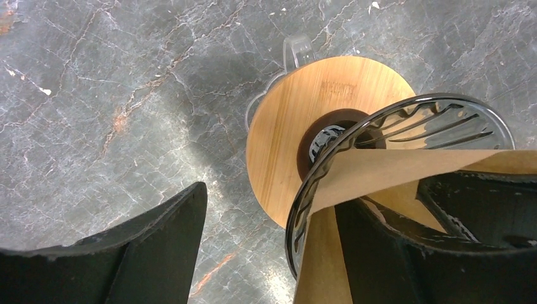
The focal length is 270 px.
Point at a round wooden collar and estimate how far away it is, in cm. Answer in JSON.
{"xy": [342, 88], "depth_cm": 16.2}
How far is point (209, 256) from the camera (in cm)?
28.0
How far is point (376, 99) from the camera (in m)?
0.166
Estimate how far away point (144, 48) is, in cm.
21.9
